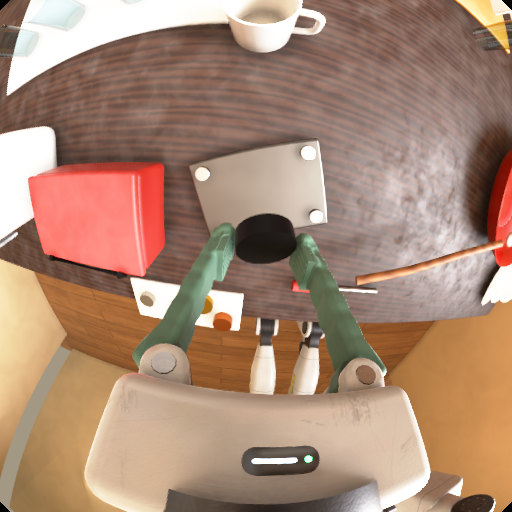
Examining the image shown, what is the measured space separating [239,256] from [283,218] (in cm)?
4.6

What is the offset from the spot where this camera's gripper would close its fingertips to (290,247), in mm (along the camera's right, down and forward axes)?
(21, 1, -12)

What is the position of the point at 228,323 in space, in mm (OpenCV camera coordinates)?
(-60, 148, 449)

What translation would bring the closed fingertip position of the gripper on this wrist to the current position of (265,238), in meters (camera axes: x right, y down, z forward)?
(0.001, -0.005, -0.026)

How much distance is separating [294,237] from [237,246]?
0.139 ft

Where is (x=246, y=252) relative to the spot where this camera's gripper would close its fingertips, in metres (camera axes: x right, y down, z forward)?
(-0.013, 0.005, -0.011)

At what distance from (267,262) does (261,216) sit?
0.156ft

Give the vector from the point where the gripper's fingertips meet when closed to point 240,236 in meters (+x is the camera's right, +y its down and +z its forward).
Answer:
(-0.017, -0.006, -0.024)

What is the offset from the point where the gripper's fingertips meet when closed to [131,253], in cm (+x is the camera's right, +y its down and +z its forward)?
(-18.8, 0.4, 10.0)

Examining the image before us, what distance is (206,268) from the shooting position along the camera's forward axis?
122 mm

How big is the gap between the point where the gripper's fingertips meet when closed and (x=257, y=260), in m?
0.013

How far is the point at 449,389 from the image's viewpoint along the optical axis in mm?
1154

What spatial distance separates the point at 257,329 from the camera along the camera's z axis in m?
0.822

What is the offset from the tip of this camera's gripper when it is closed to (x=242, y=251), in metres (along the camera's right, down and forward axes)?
(-0.016, 0.004, -0.013)

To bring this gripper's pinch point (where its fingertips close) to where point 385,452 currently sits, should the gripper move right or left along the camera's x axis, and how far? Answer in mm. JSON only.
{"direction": "right", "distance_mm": 30}

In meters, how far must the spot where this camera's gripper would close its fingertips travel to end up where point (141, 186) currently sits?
0.193

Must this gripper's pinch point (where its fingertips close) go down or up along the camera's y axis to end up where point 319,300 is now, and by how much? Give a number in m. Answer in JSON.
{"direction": "down", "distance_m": 0.035}

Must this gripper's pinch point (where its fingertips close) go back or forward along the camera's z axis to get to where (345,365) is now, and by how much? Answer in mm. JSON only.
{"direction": "back", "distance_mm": 97}

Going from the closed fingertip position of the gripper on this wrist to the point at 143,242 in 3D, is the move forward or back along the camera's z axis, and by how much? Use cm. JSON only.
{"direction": "forward", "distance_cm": 11.0}

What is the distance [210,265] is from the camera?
0.126m
